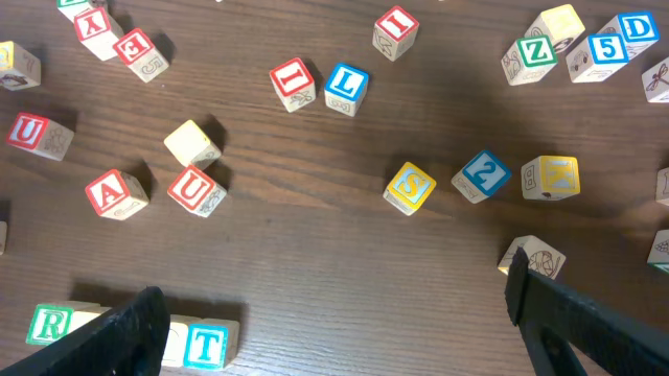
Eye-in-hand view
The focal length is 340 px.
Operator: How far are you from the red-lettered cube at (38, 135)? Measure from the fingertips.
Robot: 329 millimeters
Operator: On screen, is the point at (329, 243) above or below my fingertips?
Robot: above
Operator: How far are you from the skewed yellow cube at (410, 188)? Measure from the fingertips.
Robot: 188 millimeters
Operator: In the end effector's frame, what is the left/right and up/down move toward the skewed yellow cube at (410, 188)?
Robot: right 62 millimeters and down 42 millimeters
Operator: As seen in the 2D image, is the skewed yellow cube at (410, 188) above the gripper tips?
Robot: yes
